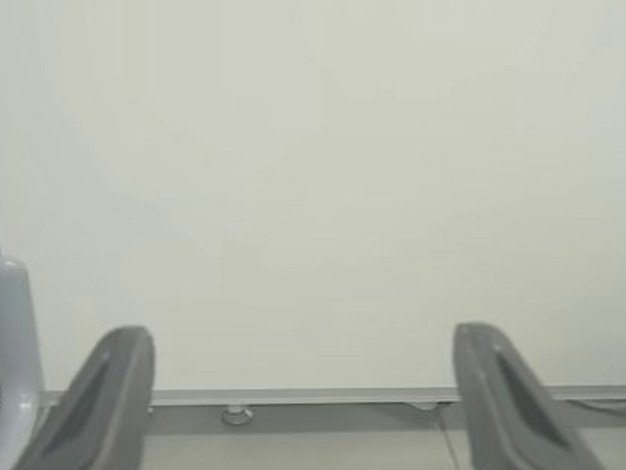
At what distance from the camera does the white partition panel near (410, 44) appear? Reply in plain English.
The white partition panel near (410, 44) has a depth from the camera of 71.1cm.
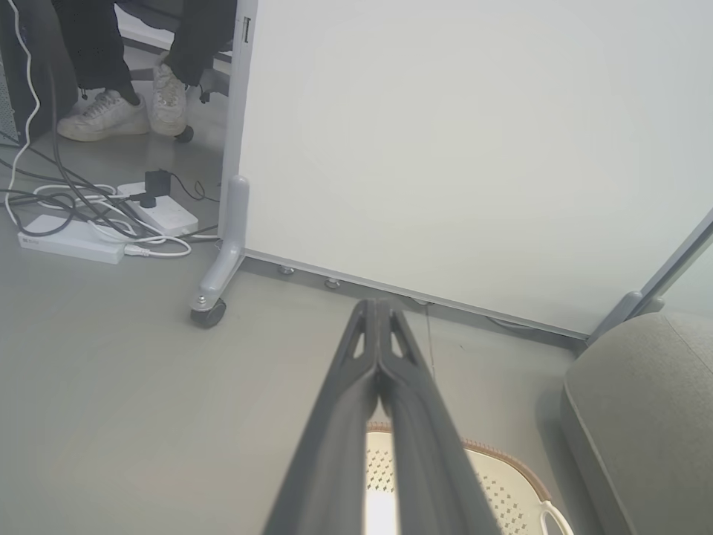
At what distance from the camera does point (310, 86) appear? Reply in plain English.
Point (310, 86) has a depth from the camera of 63.7cm.
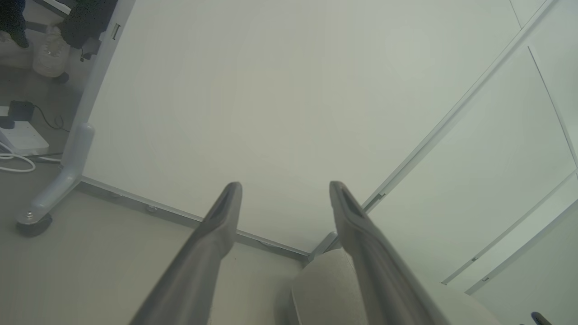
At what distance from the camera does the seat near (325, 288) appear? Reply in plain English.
The seat near (325, 288) has a depth from the camera of 62.5cm.
